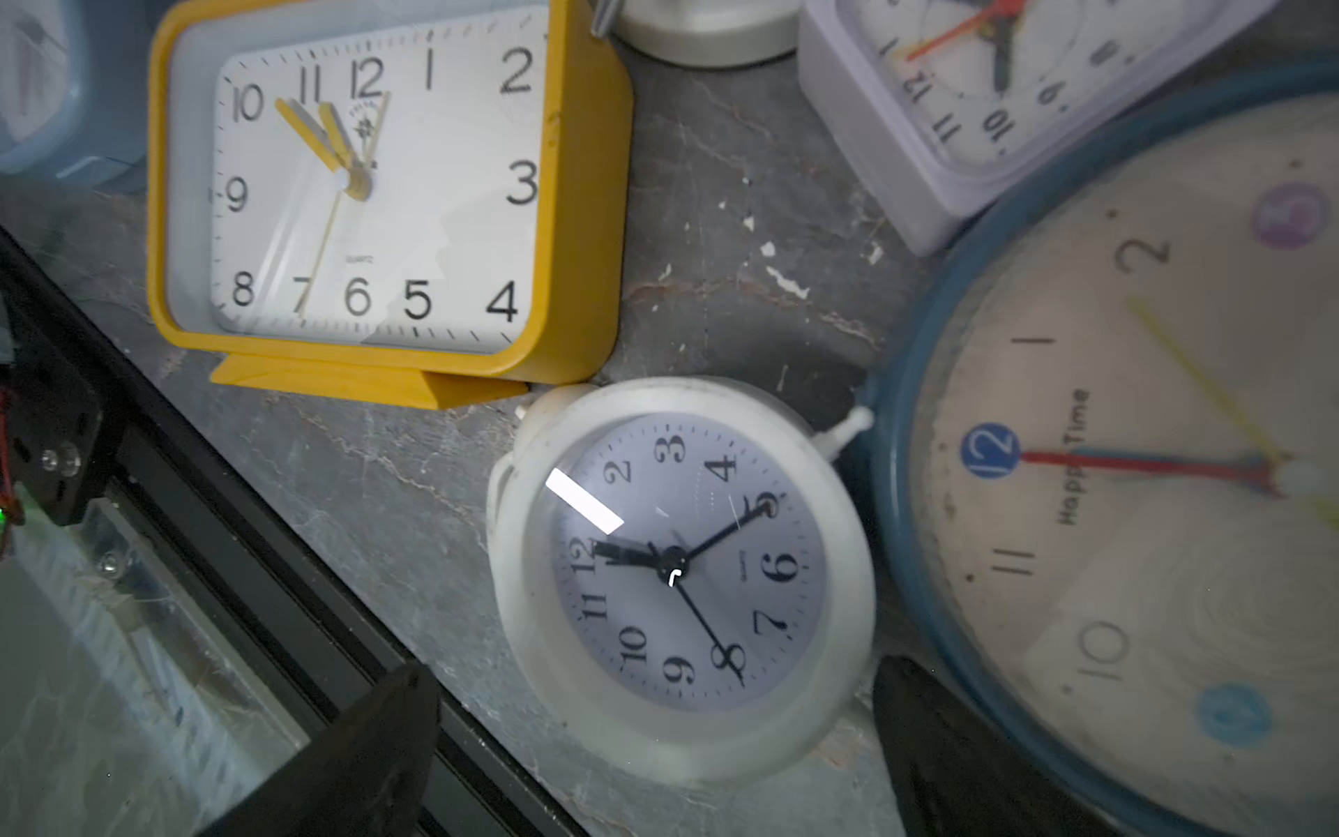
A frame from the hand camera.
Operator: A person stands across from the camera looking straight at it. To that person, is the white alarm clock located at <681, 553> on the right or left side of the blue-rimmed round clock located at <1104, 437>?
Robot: right
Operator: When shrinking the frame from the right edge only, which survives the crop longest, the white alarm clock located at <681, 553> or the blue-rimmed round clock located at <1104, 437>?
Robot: the white alarm clock
